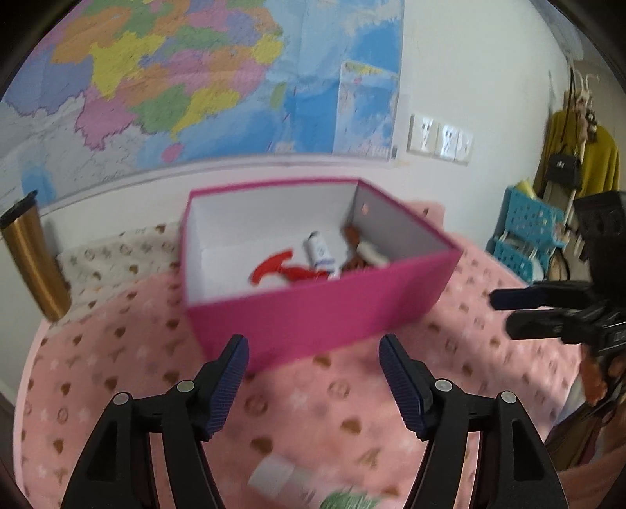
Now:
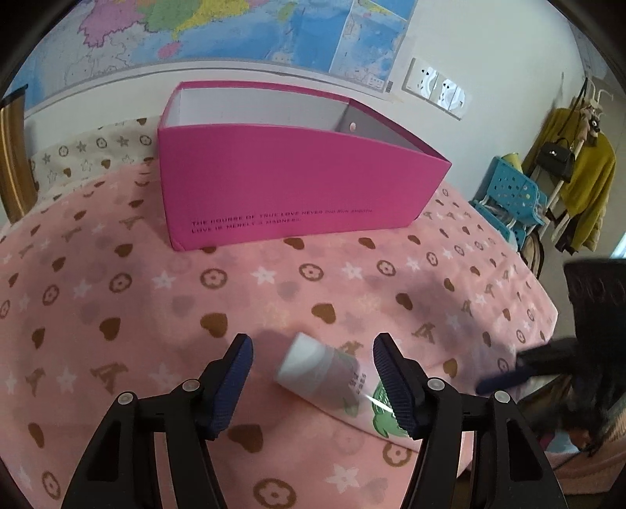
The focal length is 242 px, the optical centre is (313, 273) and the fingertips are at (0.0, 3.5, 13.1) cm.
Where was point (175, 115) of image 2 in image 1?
[192, 226]
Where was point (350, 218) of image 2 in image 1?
[371, 327]
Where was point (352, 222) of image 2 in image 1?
[374, 327]
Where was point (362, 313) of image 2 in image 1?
[384, 419]
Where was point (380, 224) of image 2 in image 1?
[401, 320]
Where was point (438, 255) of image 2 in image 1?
[457, 339]
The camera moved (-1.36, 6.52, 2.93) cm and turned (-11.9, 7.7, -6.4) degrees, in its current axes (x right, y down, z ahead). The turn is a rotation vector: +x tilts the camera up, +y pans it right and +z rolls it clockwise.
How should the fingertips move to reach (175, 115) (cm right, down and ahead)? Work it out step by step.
Same point in image 1: (192, 226)
Lens distortion: too large to triangulate
Depth ≈ 19.1 cm
Right of the camera ≈ -15.2 cm
Down from the camera ≈ -17.5 cm
Offset = (right, down, depth) - fingertips = (-15.2, -17.5, 19.1) - (0.0, 3.5, 13.1) = (-15.2, -21.0, 6.0) cm
Would the fingertips close on that exact spot? no
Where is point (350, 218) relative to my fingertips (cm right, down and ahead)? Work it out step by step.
Same point in image 1: (371, 327)
Lens distortion: too large to triangulate
Depth ≈ 23.3 cm
Right of the camera ≈ 3.6 cm
Down from the camera ≈ -5.5 cm
Offset = (right, down, depth) - fingertips = (3.6, -5.5, 23.3) - (0.0, 3.5, 13.1) = (3.6, -9.0, 10.2) cm
Would the fingertips close on that exact spot? no
